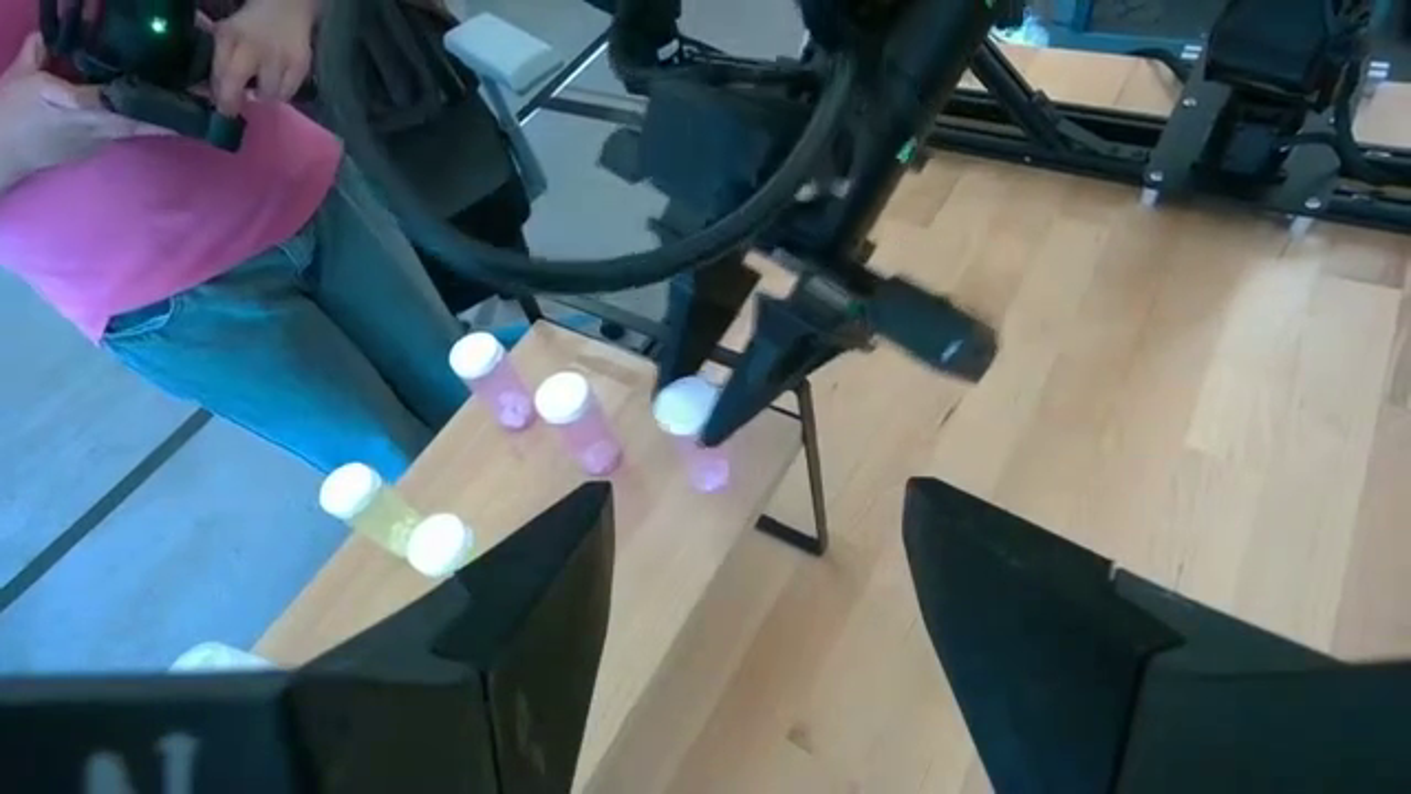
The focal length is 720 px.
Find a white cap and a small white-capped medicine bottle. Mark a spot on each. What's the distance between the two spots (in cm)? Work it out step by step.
White cap: pixel (444, 539), depth: about 30.8 cm
Small white-capped medicine bottle: pixel (684, 404), depth: about 30.0 cm
Gap in the image plane: about 11.9 cm
Depth gap = 30.8 - 30.0 = 0.8 cm
Distance = sqrt(gap in the image plane^2 + depth gap^2) = sqrt(11.9^2 + 0.8^2) = 11.9 cm
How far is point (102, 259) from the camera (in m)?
0.629
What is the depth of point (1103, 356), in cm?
52.6
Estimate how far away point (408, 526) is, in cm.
37.5
